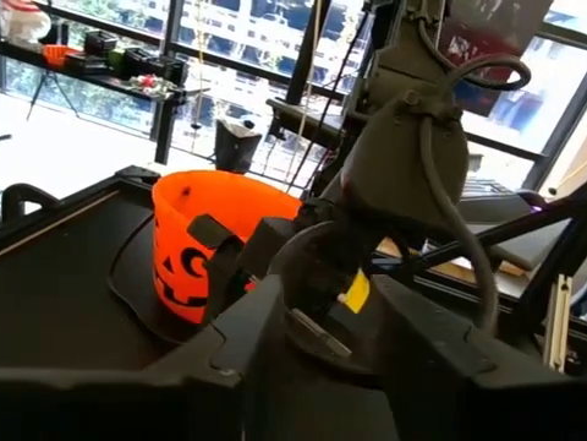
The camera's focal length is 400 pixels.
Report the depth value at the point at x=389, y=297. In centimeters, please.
8.6
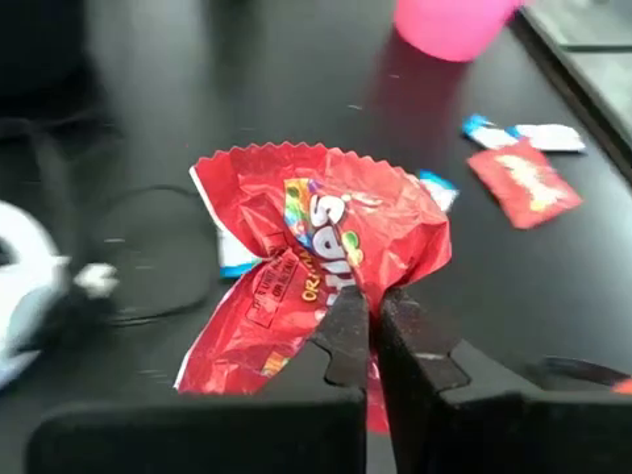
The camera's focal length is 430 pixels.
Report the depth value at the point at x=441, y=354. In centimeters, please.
6.7
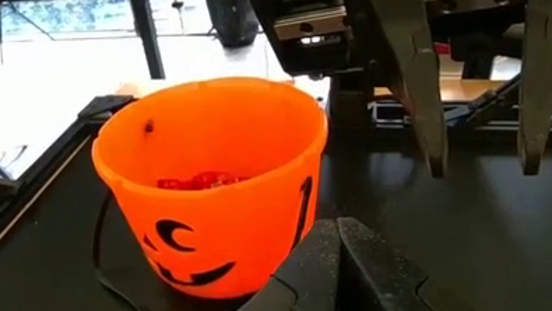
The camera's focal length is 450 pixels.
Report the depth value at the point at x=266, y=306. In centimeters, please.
6.5
